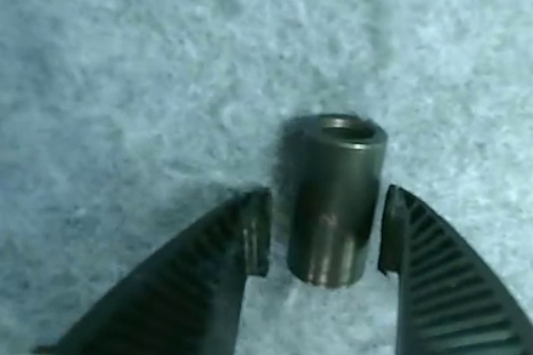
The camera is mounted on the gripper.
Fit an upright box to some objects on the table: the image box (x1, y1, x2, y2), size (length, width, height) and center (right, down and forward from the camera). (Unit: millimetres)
dark metal cylinder: [287, 114, 388, 288], [34, 17, 18], [14, 4, 121] mm

